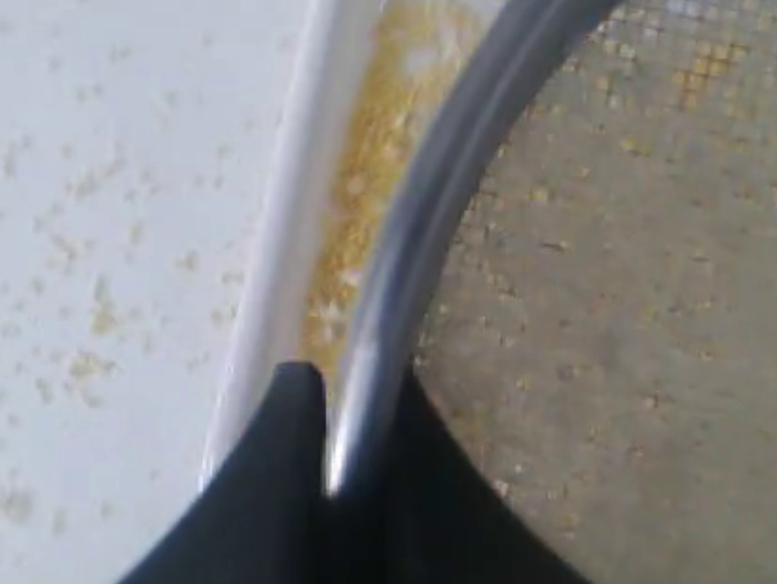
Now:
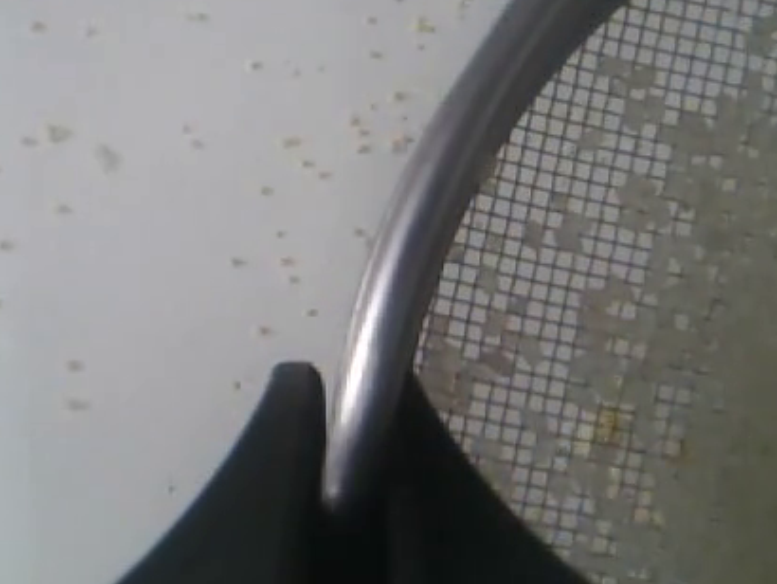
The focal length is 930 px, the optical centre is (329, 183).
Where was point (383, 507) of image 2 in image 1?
on the gripper
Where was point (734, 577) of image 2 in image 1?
out of view
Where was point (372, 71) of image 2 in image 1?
out of view
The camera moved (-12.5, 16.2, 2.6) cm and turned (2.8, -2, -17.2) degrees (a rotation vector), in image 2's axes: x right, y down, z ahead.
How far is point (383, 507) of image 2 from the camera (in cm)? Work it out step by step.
Same point in image 1: it moves with the camera, so can't triangulate
Depth by eye: about 8.5 cm
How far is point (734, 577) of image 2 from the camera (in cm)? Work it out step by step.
Same point in image 1: out of view, so can't triangulate
Depth by eye: about 17.6 cm
